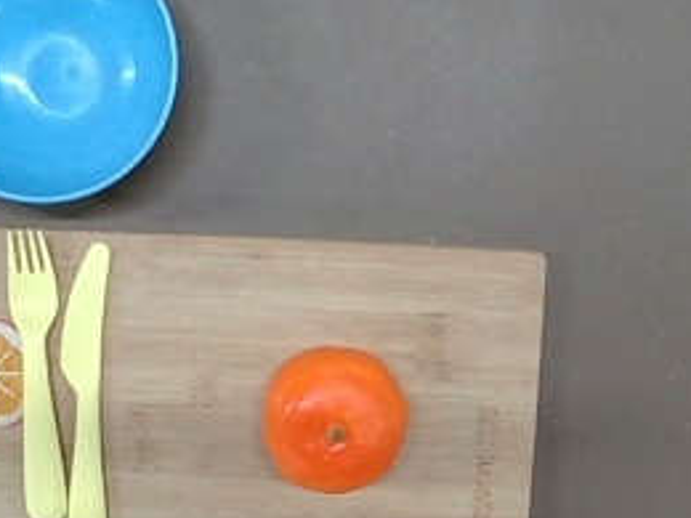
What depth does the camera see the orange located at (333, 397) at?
It's roughly 498 millimeters from the lens.
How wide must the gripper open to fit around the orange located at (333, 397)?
69 millimeters, roughly.
